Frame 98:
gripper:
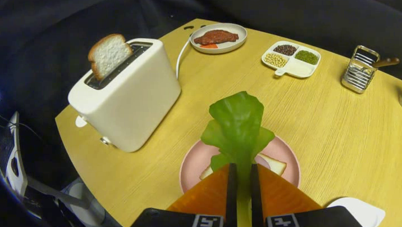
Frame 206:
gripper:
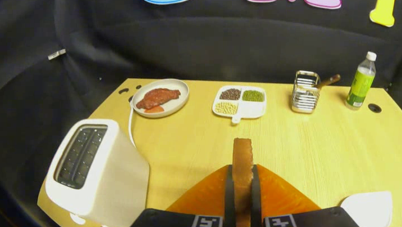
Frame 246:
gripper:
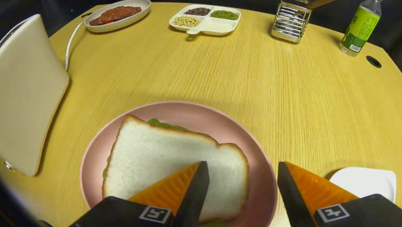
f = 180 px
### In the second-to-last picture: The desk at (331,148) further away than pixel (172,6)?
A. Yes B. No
B

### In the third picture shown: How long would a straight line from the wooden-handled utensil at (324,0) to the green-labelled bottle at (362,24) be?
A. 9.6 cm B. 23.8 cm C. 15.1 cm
C

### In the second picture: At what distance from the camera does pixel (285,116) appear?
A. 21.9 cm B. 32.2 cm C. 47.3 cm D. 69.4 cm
C

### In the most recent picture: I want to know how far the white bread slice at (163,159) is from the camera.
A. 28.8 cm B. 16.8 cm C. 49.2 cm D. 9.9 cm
B

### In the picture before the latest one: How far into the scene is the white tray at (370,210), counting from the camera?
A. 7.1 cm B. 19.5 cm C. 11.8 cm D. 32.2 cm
B

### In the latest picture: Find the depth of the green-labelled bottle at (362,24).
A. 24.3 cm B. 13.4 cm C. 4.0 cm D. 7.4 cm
A

